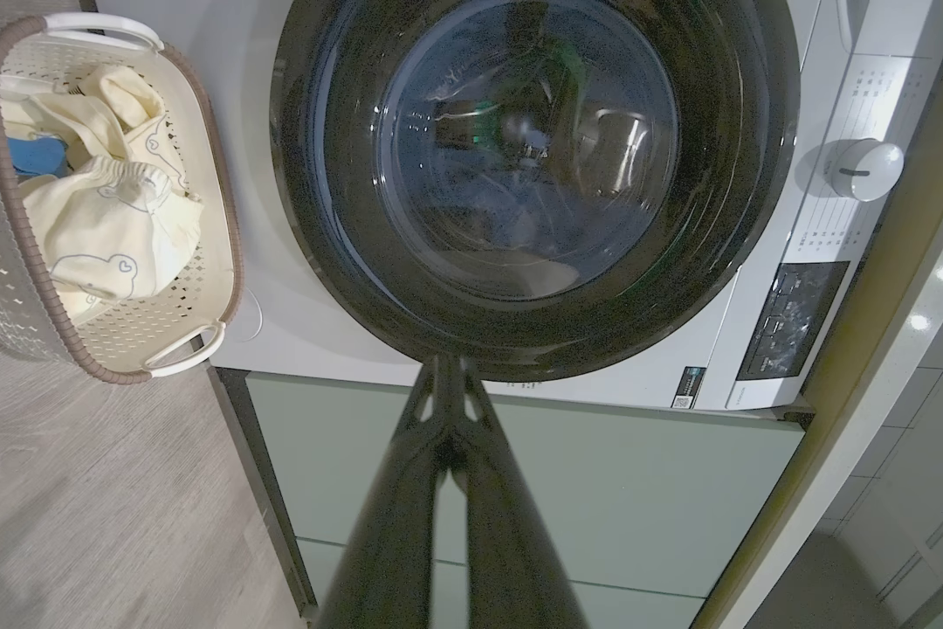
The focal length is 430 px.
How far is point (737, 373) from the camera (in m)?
0.486
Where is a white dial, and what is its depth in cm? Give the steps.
Position in the image: (861, 165)
Edge pixels: (829, 170), (901, 170)
Size in the image = 901 - 829 = 72 px
Physical size ≈ 6.3 cm
Distance from the camera = focal length * physical size / size in the image = 430 * 6.3 / 72 = 37.6 cm
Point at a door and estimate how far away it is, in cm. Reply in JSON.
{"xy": [530, 193], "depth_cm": 46.1}
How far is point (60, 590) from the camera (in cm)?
45.8
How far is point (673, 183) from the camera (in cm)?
41.5
